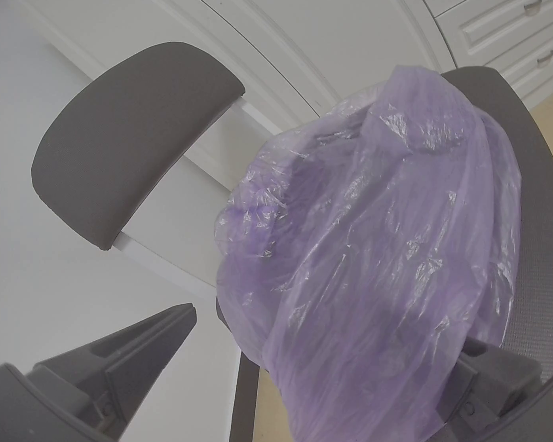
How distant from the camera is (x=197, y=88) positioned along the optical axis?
0.999 feet

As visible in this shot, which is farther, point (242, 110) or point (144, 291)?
point (144, 291)

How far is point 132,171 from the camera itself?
0.246 metres

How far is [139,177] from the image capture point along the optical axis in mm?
254

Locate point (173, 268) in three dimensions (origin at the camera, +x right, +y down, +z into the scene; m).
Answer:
(-0.154, 0.072, 0.287)

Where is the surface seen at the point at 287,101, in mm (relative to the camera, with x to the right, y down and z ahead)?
(26, -310, 484)

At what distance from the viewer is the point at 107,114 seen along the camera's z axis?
0.229m

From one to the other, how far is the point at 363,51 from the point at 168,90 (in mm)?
437

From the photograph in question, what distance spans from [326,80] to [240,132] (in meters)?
0.276

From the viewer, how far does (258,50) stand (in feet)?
1.288

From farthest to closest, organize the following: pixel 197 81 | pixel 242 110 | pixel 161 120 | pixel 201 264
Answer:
pixel 201 264
pixel 242 110
pixel 197 81
pixel 161 120

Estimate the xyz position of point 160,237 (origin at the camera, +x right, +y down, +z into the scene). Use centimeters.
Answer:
(-41.3, 6.3, 67.9)

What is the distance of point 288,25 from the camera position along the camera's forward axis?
0.345m

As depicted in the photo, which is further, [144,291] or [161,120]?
[144,291]

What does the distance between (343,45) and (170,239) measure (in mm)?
799

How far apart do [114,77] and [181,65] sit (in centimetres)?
12.0

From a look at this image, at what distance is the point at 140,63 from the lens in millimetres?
256

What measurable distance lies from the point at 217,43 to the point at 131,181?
1.316ft

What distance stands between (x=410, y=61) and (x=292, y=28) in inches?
11.87

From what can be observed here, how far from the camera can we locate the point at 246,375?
0.636 meters

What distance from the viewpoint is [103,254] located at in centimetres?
50.7

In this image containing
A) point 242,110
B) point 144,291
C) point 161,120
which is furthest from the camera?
point 144,291

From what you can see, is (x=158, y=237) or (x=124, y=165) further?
(x=158, y=237)
